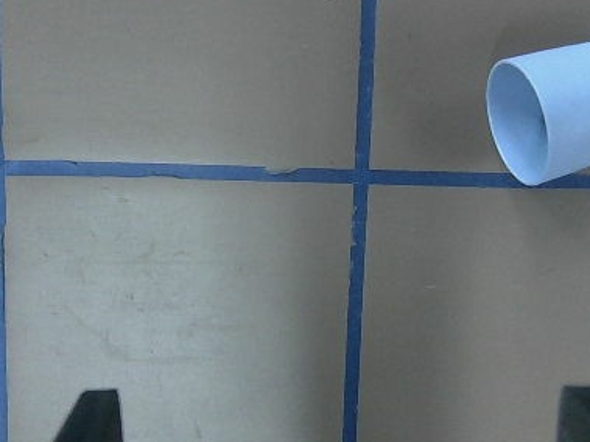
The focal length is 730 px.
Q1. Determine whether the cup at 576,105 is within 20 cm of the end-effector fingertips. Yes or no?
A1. no

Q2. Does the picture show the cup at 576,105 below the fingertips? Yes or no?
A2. no

